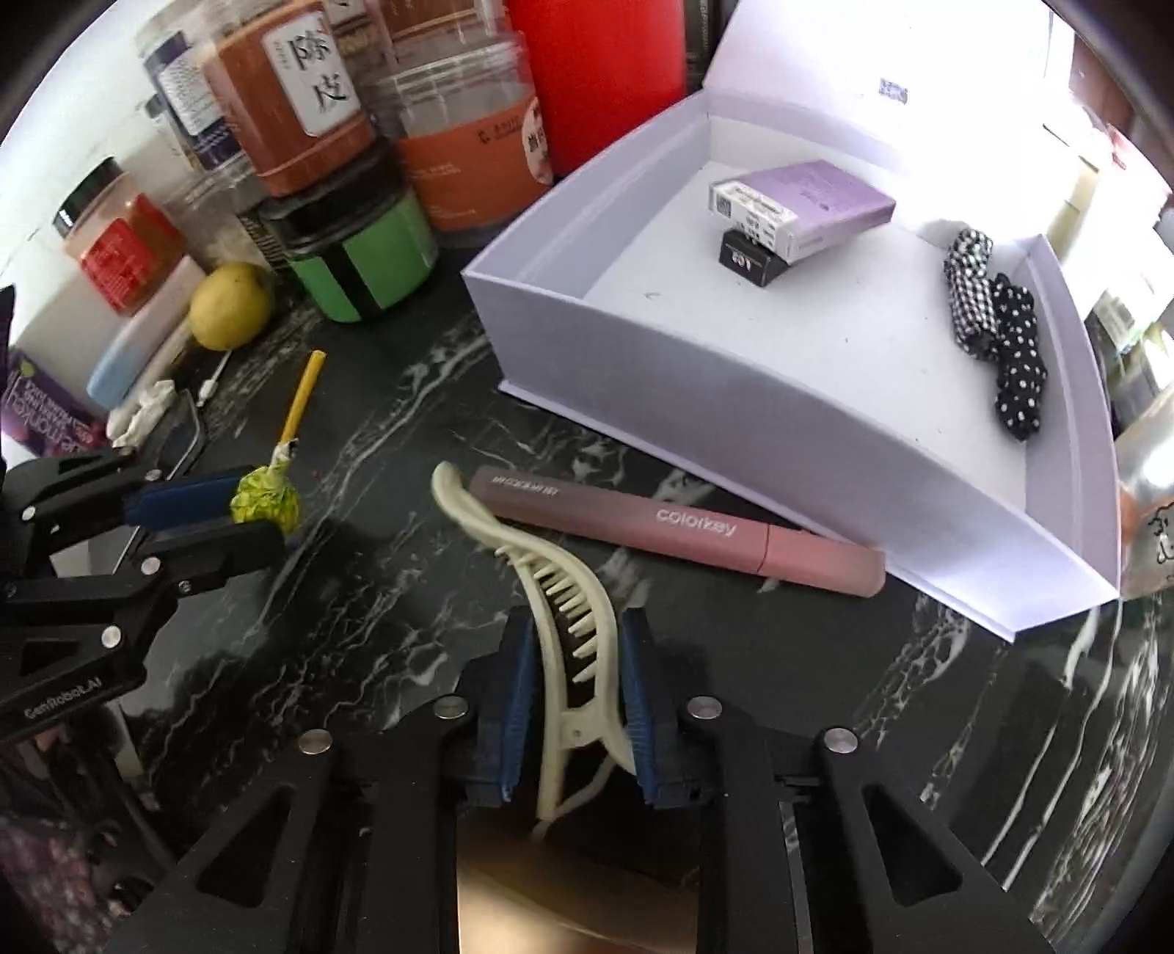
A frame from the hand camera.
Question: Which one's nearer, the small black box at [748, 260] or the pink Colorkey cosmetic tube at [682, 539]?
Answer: the pink Colorkey cosmetic tube

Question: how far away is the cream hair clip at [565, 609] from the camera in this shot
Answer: 0.121 m

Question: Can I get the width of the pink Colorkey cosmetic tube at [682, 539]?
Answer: 0.015 m

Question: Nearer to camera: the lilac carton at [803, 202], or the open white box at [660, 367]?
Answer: the open white box

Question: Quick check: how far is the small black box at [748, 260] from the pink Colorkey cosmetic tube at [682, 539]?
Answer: 0.126 m

